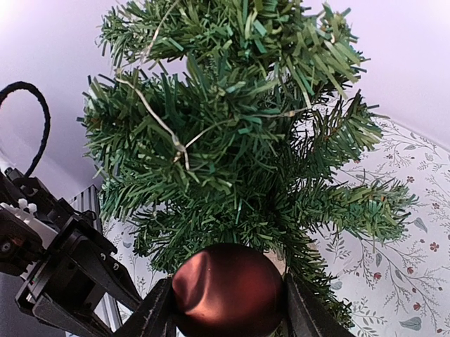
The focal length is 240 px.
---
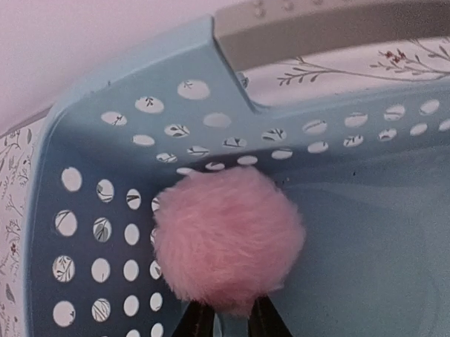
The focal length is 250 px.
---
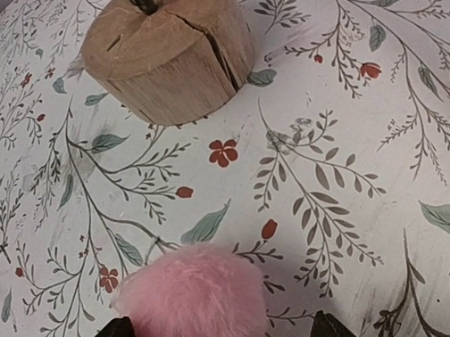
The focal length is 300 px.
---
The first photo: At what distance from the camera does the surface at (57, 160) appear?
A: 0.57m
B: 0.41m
A
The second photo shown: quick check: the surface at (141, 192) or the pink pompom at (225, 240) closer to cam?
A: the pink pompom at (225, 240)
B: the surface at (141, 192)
A
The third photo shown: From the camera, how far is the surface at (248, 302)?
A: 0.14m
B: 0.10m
B
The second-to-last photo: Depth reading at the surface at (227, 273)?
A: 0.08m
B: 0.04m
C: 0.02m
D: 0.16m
A
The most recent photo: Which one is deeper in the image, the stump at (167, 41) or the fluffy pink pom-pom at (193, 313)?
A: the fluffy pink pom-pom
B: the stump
B
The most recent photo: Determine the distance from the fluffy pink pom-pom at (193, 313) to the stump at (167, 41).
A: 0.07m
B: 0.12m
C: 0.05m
B
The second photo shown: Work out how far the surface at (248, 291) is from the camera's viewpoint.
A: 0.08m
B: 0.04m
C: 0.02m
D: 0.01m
A
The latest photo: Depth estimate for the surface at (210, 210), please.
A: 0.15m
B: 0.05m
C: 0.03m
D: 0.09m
A
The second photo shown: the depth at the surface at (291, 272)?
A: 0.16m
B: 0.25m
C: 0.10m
C
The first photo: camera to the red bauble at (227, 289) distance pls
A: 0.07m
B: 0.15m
A
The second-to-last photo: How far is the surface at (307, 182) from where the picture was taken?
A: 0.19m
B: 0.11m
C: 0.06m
B
